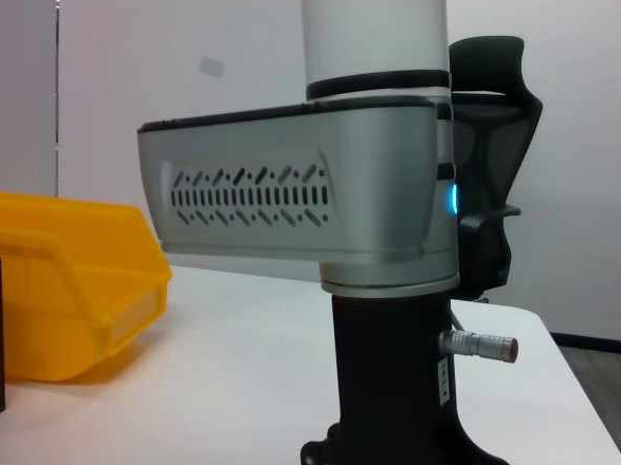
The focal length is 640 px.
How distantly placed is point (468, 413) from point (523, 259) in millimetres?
2289

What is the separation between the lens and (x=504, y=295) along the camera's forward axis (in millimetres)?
2705

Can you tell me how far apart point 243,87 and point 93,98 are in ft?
0.639

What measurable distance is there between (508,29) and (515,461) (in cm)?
230.6

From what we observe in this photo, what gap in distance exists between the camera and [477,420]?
0.490 meters

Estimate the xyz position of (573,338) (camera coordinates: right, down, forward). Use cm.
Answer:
(109.3, 44.2, 271.4)

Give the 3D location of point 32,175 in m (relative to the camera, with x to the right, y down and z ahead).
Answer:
(-0.346, -0.071, 0.805)

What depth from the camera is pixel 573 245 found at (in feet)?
8.605

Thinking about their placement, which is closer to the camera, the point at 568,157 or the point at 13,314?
the point at 13,314

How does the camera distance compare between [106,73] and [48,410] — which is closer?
[48,410]

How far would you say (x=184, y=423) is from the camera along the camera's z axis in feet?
1.474

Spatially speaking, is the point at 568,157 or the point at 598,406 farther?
the point at 568,157

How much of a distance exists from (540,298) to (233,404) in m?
2.437

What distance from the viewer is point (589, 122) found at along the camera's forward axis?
2.500 meters

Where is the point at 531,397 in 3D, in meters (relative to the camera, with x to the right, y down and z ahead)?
(0.181, 0.136, 0.536)

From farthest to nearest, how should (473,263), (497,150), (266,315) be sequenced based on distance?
(497,150)
(473,263)
(266,315)

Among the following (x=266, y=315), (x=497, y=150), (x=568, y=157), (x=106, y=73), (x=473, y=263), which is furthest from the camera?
(x=568, y=157)

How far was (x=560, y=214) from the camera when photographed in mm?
2597

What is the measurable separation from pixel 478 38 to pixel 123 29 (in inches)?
64.58

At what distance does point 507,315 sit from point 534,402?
0.227m

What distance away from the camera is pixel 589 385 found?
7.996 feet

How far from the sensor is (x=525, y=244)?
8.678ft

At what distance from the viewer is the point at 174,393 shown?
0.491 metres
